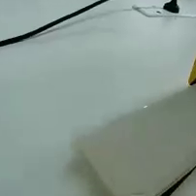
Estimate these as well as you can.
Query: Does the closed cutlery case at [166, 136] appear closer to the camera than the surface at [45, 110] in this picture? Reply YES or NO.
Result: YES
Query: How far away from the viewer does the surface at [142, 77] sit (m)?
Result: 0.222 m
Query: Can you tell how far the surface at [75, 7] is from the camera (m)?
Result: 0.359 m
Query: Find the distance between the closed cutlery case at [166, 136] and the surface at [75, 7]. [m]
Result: 0.312 m
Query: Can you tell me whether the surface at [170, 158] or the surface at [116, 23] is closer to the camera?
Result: the surface at [170, 158]
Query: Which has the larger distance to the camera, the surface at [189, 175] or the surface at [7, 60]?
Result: the surface at [7, 60]
